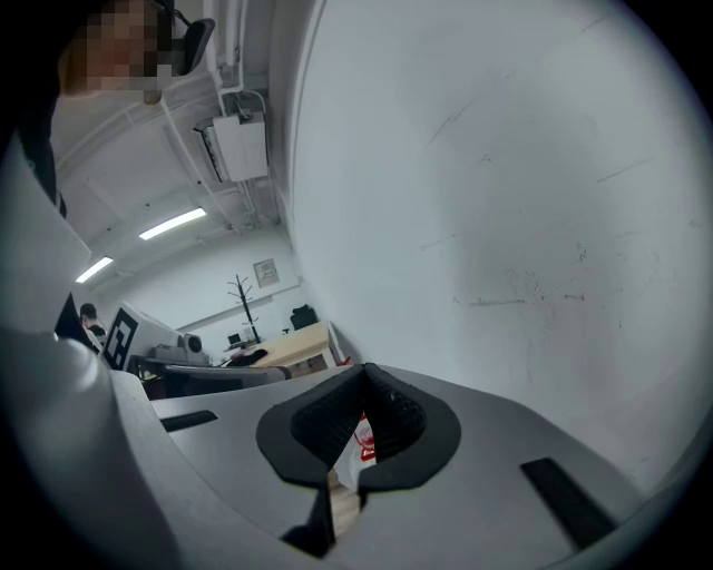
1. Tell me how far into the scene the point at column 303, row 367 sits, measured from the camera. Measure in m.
2.397 m, roughly.
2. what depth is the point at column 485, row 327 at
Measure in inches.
About 10.1 in.
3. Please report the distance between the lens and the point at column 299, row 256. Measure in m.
Roughly 2.618 m.
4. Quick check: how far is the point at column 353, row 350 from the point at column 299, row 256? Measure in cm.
190.5 cm or so.
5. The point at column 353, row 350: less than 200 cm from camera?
Yes
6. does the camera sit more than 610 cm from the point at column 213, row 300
No
